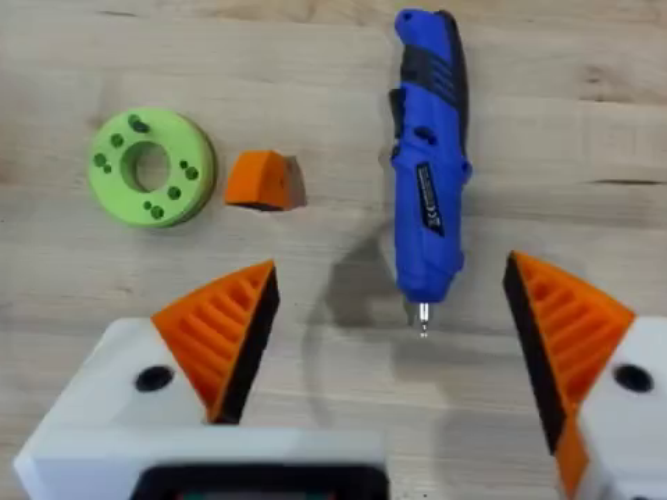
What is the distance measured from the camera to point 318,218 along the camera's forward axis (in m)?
0.389

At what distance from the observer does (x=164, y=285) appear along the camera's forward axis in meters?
0.406

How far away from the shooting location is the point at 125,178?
389 millimetres

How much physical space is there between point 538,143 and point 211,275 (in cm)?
26.7

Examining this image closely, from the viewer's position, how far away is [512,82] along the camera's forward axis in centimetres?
36.9

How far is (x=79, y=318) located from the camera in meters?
0.415

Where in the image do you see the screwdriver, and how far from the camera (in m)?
(427, 146), 0.338 m

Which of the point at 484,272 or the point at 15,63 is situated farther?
the point at 15,63

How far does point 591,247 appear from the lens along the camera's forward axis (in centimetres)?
36.4

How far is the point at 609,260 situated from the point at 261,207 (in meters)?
0.257

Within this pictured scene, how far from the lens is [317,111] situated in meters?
0.387

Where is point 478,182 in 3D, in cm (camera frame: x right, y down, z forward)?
(10.9, -5.1, 37.4)

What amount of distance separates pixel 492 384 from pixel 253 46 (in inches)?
12.38

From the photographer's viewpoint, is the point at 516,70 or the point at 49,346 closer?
the point at 516,70

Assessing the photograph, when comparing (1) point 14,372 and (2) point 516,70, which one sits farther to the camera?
(1) point 14,372

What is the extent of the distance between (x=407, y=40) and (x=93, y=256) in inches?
11.32

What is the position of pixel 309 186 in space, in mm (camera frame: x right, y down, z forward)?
(-18, -48, 390)

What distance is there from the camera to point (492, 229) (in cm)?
37.3
